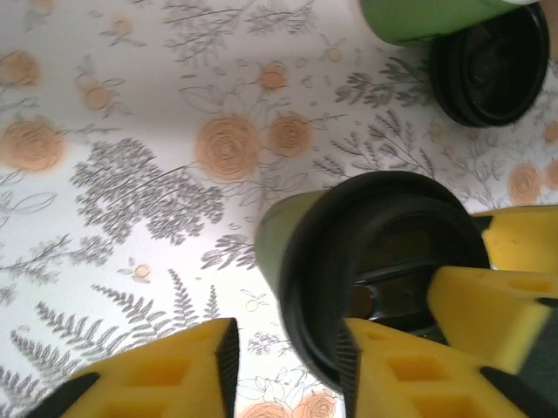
Q: camera to the loose black lid seen at [497, 61] distance pls
A rough figure will do. Write numbers in words.
A: Twenty-five centimetres.
Q: Report the depth value at point [93, 279]. A rough figure will do. Write numbers in words.
A: Twenty centimetres.
Q: Order point [506, 76] and point [163, 179] by distance to the camera: which is closest?
A: Point [163, 179].
Q: i need the depth for point [460, 303]
A rough figure will do. Write numbers in words.
A: Eleven centimetres.
Q: What's the z-distance of point [68, 239] from the camera? A rough figure will do. Write numbers in words.
A: Nineteen centimetres.
Q: Distance of point [292, 97] from the lens? A rough figure will do. Write numbers in words.
A: Twenty-two centimetres.
Q: From point [292, 97], how far is the loose black lid seen at [497, 61]? A rough figure will do. Write numbers in words.
A: Sixteen centimetres.
